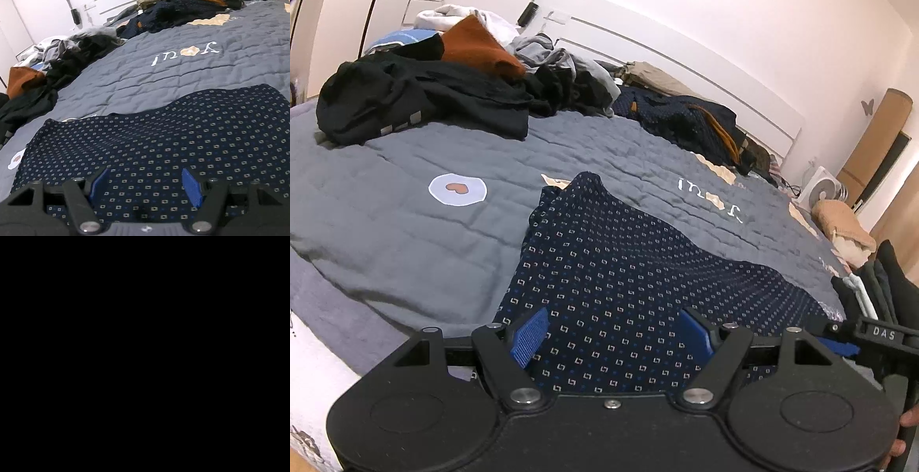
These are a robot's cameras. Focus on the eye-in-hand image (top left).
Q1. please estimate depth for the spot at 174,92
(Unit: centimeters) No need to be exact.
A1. The spot at 174,92 sits about 39 cm away.

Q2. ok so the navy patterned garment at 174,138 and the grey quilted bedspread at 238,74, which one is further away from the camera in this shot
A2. The grey quilted bedspread is farther.

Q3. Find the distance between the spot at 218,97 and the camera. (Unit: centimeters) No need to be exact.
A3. About 27 cm.

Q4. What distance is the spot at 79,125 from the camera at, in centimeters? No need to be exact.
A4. 36 cm.

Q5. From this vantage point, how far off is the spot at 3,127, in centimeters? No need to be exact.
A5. Depth: 52 cm.

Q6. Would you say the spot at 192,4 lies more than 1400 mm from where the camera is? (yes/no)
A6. No

